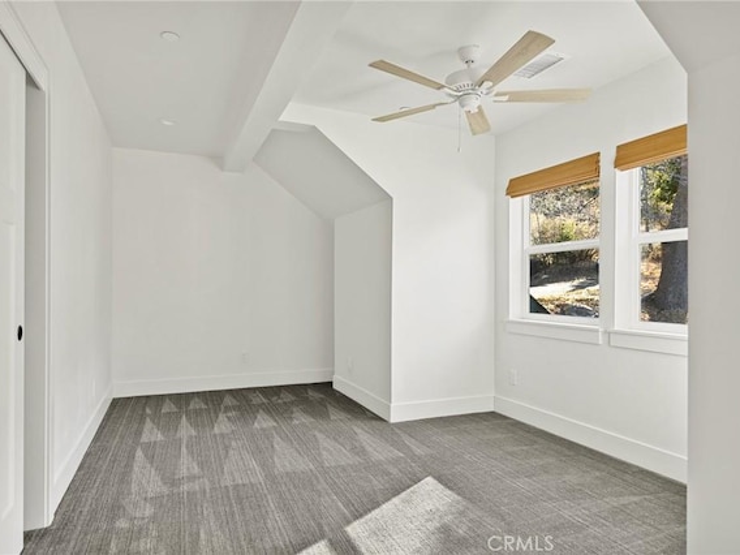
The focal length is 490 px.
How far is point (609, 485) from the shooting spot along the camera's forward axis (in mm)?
2762

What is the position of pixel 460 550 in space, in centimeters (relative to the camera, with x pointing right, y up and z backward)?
(38, -115, -207)

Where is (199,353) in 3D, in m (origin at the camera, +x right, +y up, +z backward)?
(-1.79, -0.80, -5.09)

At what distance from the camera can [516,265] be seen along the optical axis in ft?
14.0

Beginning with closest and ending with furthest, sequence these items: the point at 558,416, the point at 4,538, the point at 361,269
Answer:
the point at 4,538 < the point at 558,416 < the point at 361,269

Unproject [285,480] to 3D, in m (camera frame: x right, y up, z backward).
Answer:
(-0.48, -1.16, -2.78)

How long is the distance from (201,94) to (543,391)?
3.39 metres

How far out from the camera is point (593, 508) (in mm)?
2467

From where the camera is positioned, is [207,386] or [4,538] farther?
[207,386]

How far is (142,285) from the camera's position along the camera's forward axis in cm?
487

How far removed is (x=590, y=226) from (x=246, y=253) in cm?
342

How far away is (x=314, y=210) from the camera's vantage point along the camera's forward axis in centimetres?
545

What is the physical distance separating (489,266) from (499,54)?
200cm

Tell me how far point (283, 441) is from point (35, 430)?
168 cm

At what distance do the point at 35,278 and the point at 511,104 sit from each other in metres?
3.23

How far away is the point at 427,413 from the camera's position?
4093 mm

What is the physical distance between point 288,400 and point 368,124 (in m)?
2.65

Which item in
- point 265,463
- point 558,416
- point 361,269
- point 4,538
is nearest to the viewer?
point 4,538

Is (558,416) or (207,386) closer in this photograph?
(558,416)

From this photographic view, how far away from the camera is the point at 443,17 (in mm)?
2417

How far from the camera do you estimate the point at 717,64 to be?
980mm

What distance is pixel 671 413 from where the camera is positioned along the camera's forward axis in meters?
2.92
